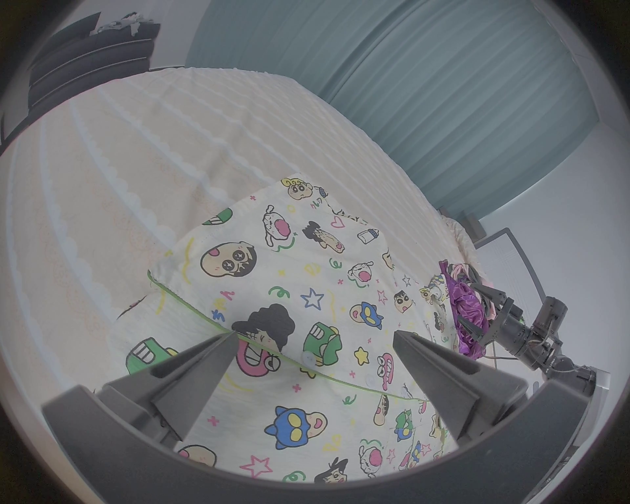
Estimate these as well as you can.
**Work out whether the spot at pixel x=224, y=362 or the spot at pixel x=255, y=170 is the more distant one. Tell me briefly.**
That would be the spot at pixel x=255, y=170.

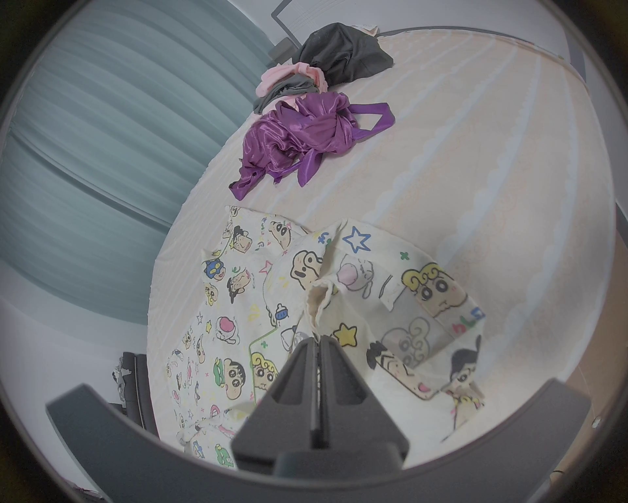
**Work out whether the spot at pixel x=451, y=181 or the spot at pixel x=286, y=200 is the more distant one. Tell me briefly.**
That would be the spot at pixel x=286, y=200.

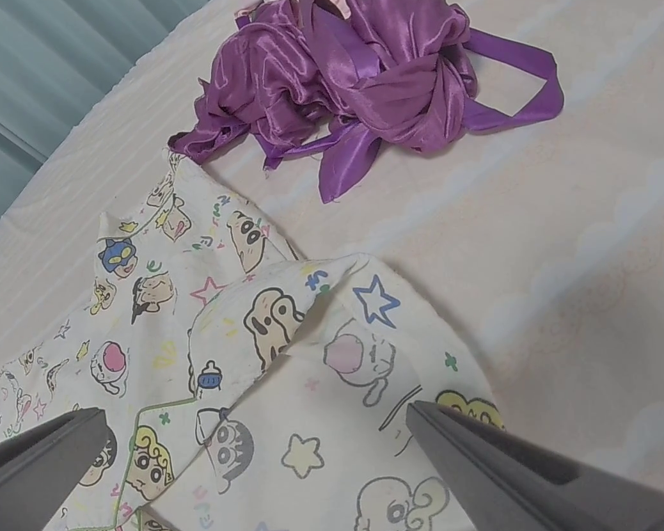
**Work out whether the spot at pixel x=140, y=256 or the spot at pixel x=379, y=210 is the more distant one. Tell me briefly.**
That would be the spot at pixel x=140, y=256.

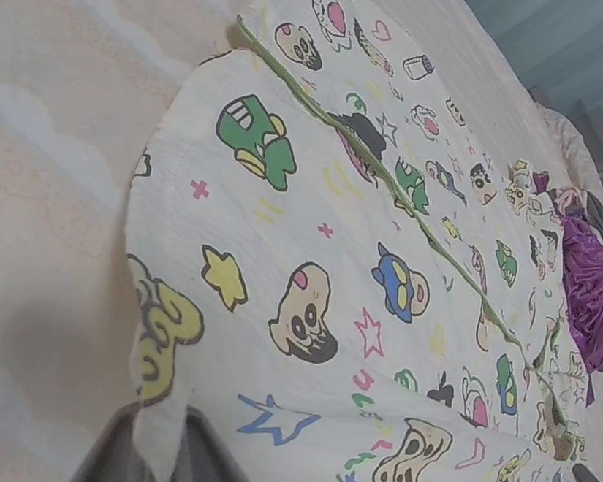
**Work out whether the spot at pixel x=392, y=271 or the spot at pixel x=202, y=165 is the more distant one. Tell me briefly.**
That would be the spot at pixel x=392, y=271.

